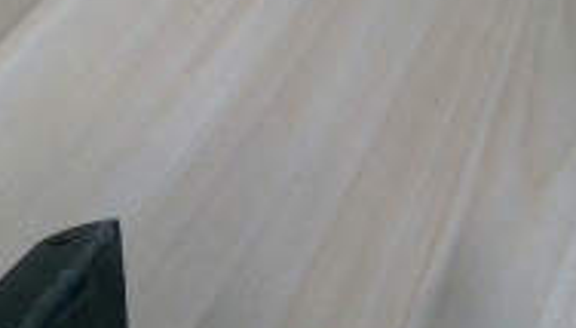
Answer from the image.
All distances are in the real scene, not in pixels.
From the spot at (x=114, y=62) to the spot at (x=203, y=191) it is 4.0 centimeters.
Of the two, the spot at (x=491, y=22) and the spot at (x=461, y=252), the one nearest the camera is the spot at (x=461, y=252).
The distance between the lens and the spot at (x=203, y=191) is 14.1 centimeters.
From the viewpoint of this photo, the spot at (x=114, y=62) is 15.7 centimeters away.
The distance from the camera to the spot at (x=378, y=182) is 14.6 centimeters.
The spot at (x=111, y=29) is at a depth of 16.2 centimeters.
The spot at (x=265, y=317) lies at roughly 12.8 centimeters from the camera.
